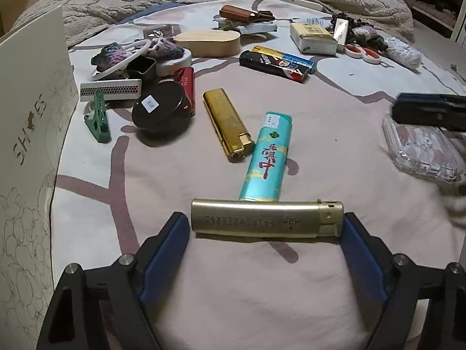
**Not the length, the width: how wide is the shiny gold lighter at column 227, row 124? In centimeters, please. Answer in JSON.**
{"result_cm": 2.1}

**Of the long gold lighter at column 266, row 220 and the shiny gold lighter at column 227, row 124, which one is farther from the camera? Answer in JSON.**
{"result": "shiny gold lighter"}

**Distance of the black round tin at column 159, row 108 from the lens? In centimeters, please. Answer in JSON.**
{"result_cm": 14.4}

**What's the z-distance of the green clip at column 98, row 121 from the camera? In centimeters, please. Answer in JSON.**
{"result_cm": 13.4}

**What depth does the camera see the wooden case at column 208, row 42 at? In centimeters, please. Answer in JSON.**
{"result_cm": 23.1}

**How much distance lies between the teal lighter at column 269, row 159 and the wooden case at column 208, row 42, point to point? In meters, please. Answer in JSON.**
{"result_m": 0.185}

